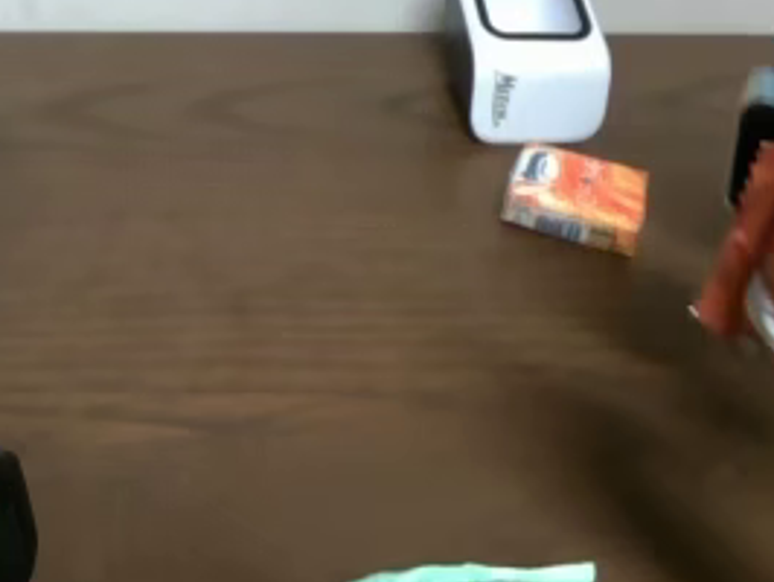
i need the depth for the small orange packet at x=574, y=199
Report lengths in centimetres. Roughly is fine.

About 51 centimetres.

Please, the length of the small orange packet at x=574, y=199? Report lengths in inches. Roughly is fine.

Roughly 3 inches.

